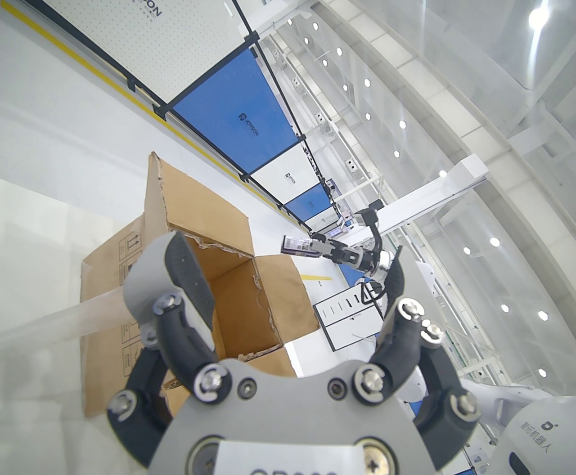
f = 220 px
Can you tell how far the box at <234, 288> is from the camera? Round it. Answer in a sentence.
The depth is 0.6 metres.
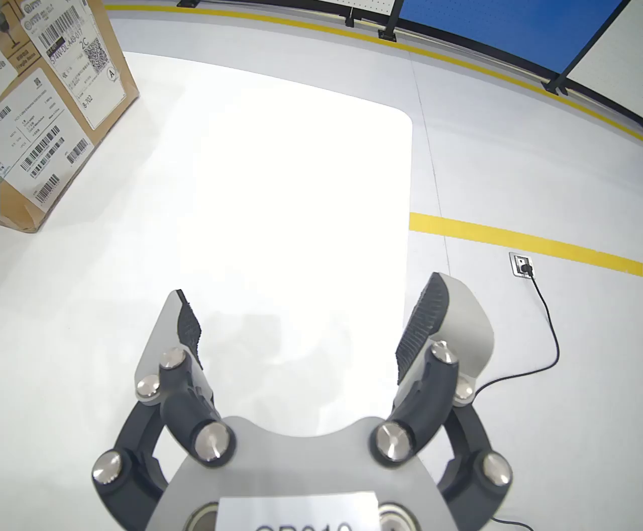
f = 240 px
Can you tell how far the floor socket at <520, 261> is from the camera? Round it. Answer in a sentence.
The depth is 1.0 metres.
